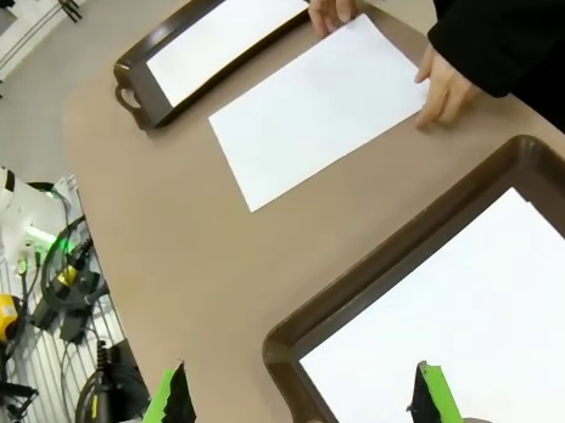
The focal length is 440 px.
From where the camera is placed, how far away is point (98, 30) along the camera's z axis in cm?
324.9

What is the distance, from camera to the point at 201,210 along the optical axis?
605 mm

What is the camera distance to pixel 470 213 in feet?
1.46

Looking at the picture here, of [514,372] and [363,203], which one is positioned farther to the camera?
[363,203]

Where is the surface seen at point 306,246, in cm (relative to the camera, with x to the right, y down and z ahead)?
(2.8, 4.1, 51.4)

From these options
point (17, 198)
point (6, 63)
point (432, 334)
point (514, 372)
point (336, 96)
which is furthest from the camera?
point (6, 63)

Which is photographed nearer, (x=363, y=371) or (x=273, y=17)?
(x=363, y=371)

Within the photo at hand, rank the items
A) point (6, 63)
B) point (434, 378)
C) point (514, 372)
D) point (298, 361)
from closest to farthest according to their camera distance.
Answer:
1. point (434, 378)
2. point (514, 372)
3. point (298, 361)
4. point (6, 63)

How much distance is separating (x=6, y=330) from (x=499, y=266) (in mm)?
987

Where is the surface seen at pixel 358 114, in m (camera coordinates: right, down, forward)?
(0.100, -0.130, 0.572)

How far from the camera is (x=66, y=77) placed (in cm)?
309.6

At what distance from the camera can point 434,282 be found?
1.404ft

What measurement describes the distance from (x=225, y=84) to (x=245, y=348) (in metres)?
0.43

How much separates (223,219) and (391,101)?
27.3 centimetres

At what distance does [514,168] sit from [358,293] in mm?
227

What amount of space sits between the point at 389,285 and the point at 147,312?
1.055 ft

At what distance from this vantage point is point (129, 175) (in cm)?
70.9

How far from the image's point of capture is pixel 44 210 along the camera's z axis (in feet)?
2.89

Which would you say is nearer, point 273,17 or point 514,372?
point 514,372

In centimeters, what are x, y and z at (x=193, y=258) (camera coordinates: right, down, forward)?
(-11.9, 6.1, 57.4)

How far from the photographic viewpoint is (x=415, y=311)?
422 millimetres

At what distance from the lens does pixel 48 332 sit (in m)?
0.83

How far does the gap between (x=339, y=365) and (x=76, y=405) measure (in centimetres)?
56.4
